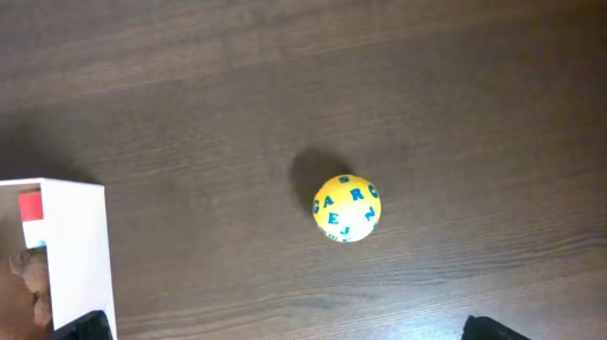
Is the brown toy neither right of the centre nor in the exact middle of the photo?
Answer: Yes
If the camera were level and pointing due north, would the brown toy be toward the west or east?
Answer: West
If this image loads line by line from the top down, which of the ball or the brown toy appears on screen first?
Answer: The ball
After a quarter turn clockwise of the image, which of the ball or the brown toy lies closer to the right edge?
Answer: The ball
Which answer, left or right, is the mistaken side of the gripper where the ball sits in the camera view?
Answer: Left
